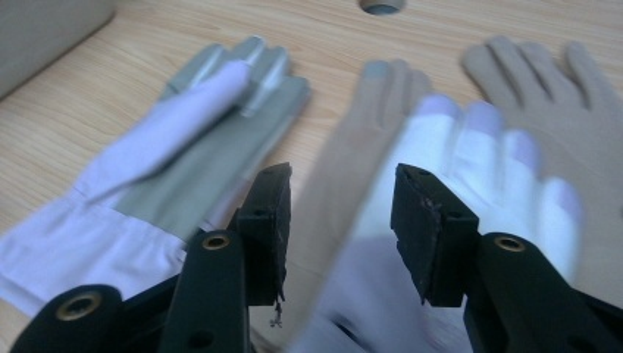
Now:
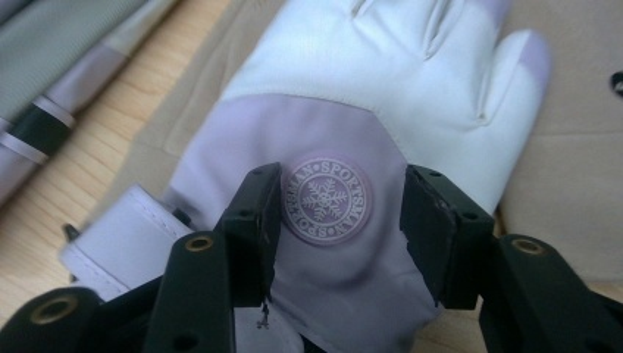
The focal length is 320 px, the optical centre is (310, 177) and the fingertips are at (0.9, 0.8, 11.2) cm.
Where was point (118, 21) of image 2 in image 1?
[249, 157]
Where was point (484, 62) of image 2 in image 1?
[533, 207]
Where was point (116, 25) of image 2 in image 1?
[247, 161]
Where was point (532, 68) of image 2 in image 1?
[569, 211]
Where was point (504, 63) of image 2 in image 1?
[546, 206]
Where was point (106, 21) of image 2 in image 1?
[242, 159]
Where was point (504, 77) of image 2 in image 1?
[549, 218]
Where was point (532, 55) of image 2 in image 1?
[567, 200]
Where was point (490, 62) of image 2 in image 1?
[537, 206]
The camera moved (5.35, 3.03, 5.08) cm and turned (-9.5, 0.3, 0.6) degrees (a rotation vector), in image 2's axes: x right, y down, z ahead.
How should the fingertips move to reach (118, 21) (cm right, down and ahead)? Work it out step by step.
Match in image 1: (249, 157)
Lens distortion: small
Corrected for the turn = (249, 157) rotated by (9.5, -0.3, -0.6) degrees = (245, 103)
Shift in x = 245 - 118 = 127 px
Pixels from centre = 245 - 310 = -65 px
Depth = (focal length * move right - pixels from centre * move ahead) / shift = (320 * 5.35 - (-65) * 5.08) / 127 = (1712 - (-330.2)) / 127 = 2042.2 / 127 = 16.1 cm
Right of the camera = (x - centre x) * depth / focal length = (118 - 310) * 16.1 / 320 = -9.7 cm
Down from the camera = (y - centre y) * depth / focal length = (21 - 177) * 16.1 / 320 = -7.8 cm
Offset = (right, down, depth) - fingertips = (-9.7, -7.8, 16.1) - (0.9, 0.8, 11.2) = (-10.6, -8.6, 4.9) cm
Between the fingers? no
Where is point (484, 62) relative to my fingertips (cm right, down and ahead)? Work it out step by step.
Match in image 1: (533, 207)
Lens distortion: small
Corrected for the turn = (533, 207) rotated by (9.5, -0.3, -0.6) degrees = (530, 151)
Shift in y = 151 - 62 = 89 px
Pixels from centre = 151 - 177 = -26 px
Depth = (focal length * move down - pixels from centre * move ahead) / shift = (320 * 3.03 - (-26) * 5.08) / 89 = (969.6 - (-132.08)) / 89 = 1101.68 / 89 = 12.4 cm
Right of the camera = (x - centre x) * depth / focal length = (484 - 310) * 12.4 / 320 = 6.7 cm
Down from the camera = (y - centre y) * depth / focal length = (62 - 177) * 12.4 / 320 = -4.5 cm
Offset = (right, down, depth) - fingertips = (6.7, -4.5, 12.4) - (0.9, 0.8, 11.2) = (5.8, -5.3, 1.2) cm
Between the fingers? no
